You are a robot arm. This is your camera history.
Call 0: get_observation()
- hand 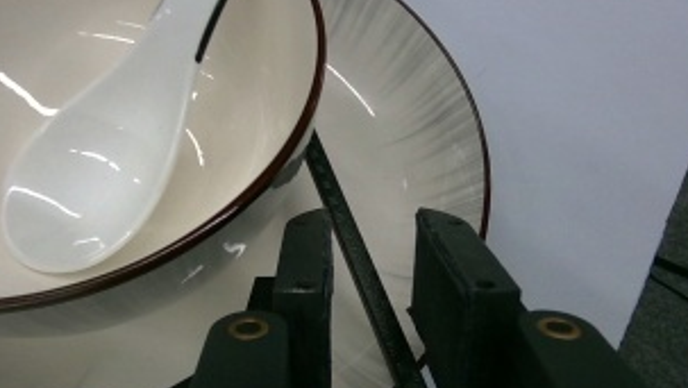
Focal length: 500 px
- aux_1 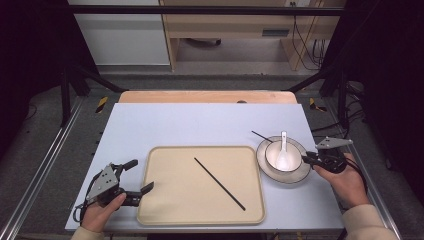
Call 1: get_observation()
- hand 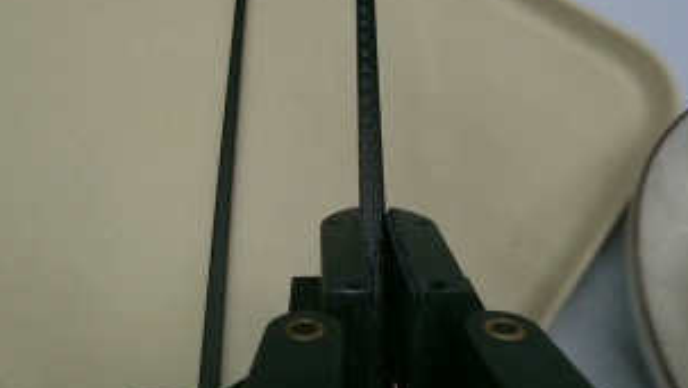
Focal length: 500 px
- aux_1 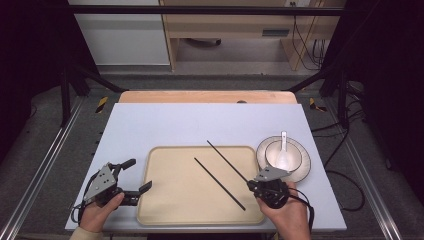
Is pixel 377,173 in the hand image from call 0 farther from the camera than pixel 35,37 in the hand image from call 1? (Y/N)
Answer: N
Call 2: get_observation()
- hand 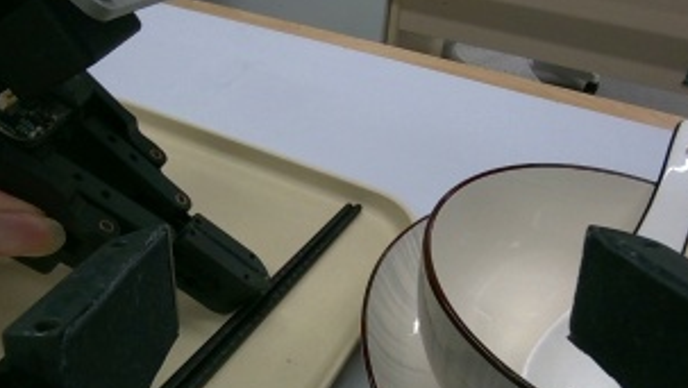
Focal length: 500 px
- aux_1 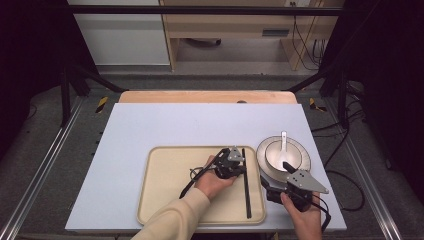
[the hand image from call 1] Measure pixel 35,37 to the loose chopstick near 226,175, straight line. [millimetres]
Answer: 111 mm
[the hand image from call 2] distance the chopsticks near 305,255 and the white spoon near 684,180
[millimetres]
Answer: 150 mm
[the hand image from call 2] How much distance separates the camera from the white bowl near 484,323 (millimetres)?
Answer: 167 mm
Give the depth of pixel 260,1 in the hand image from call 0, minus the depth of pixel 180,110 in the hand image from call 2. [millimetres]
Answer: -234 mm
